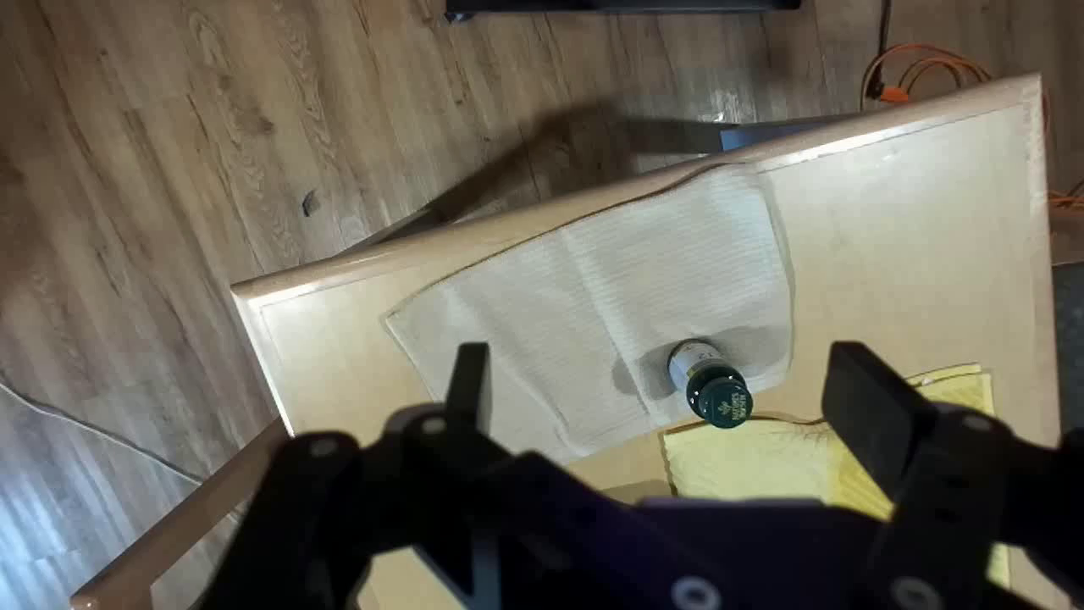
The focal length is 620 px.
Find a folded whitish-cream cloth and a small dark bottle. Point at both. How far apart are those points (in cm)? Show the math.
Folded whitish-cream cloth: pixel (610, 314), depth ≈ 57.5 cm
Small dark bottle: pixel (709, 383), depth ≈ 49.8 cm
Difference across the image ≈ 9.0 cm
Depth difference = 57.5 - 49.8 = 7.7 cm
Total distance = sqrt(difference across the image^2 + depth difference^2) = sqrt(9.0^2 + 7.7^2) = 11.8 cm
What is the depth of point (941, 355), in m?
0.60
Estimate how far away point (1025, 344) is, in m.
0.60
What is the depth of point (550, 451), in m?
0.61
